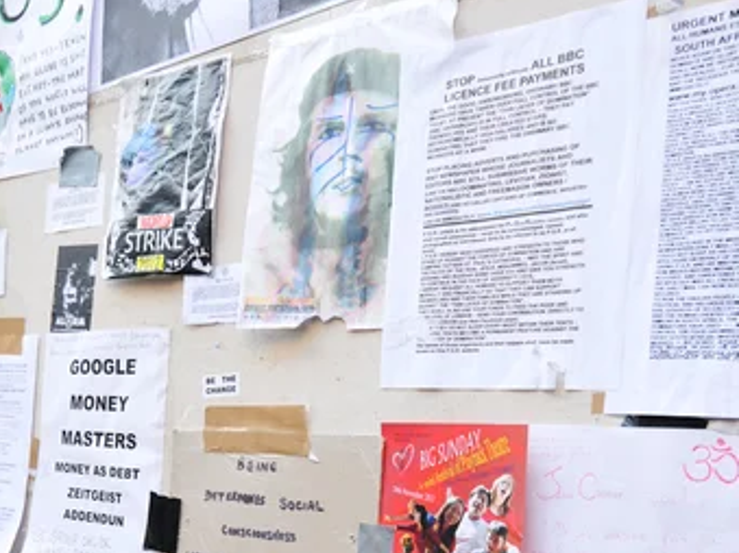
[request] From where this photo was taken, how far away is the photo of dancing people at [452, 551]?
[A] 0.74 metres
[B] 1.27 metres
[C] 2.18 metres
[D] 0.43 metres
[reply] B
